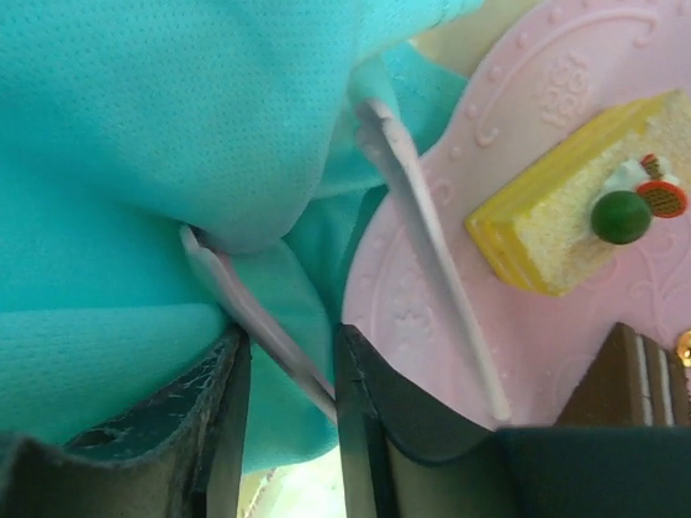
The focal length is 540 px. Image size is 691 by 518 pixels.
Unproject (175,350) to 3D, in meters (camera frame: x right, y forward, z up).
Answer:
(-0.036, 0.110, -0.019)

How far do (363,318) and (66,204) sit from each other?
3.60 inches

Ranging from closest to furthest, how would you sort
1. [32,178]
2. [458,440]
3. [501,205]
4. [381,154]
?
[458,440]
[32,178]
[381,154]
[501,205]

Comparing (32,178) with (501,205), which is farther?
(501,205)

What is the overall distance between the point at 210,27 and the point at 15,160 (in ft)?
0.14

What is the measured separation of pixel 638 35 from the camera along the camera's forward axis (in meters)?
0.18

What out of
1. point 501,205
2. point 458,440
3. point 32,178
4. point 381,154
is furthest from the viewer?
point 501,205

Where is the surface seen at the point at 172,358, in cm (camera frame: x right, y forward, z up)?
(-3.6, 11.0, -2.1)

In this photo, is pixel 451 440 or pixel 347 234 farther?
pixel 347 234

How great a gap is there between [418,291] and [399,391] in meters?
0.08

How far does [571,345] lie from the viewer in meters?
0.19

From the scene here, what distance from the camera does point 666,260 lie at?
0.20 metres

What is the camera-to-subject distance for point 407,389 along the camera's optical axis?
97 mm

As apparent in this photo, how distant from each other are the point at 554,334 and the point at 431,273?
0.06m

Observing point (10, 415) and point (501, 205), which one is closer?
point (10, 415)

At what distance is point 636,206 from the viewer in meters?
0.14

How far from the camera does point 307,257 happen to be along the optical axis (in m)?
0.16

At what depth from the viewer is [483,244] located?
175 mm

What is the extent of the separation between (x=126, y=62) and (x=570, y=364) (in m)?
0.17

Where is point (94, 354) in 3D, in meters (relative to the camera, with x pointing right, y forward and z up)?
(-0.046, 0.095, -0.018)

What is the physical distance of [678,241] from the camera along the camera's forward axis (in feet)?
0.65

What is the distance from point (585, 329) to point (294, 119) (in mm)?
140

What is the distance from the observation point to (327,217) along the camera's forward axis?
161 mm
